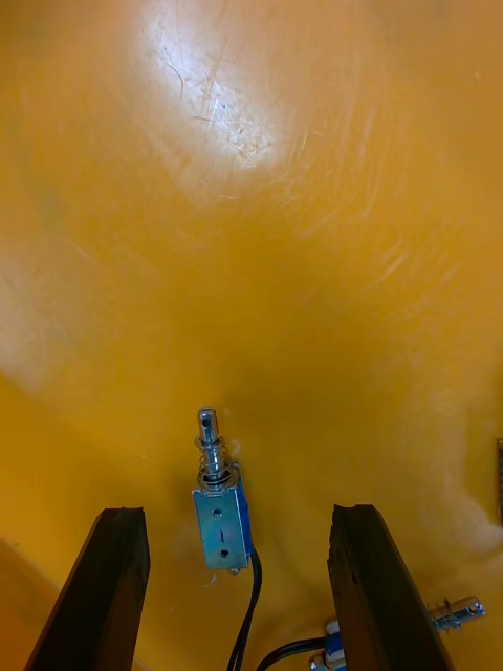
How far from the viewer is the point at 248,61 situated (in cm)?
10.5

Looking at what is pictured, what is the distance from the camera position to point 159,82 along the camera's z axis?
0.352 ft

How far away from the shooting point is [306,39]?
4.06 inches

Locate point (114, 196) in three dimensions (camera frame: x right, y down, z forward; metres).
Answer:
(-0.036, -0.036, 0.115)

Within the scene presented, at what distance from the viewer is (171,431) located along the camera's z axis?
0.432 feet

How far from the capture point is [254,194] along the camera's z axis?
113mm

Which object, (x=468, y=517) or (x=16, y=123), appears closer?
(x=16, y=123)

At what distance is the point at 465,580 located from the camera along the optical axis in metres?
0.140

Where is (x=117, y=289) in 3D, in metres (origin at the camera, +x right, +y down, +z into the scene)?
(-0.036, -0.010, 0.121)

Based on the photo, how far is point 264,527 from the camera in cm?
13.9

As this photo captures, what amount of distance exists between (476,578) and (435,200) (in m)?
0.127

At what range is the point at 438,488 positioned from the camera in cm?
13.2

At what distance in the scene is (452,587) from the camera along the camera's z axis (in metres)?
0.140

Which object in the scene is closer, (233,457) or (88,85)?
(88,85)

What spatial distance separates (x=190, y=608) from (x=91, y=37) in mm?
185

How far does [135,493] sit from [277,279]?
8.6cm

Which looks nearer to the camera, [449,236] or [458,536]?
[449,236]

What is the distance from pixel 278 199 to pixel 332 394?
6.0cm

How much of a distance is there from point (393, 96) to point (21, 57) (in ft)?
0.322

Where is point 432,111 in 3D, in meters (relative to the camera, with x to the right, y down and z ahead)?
(0.049, -0.055, 0.106)

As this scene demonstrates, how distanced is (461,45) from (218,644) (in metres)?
0.206
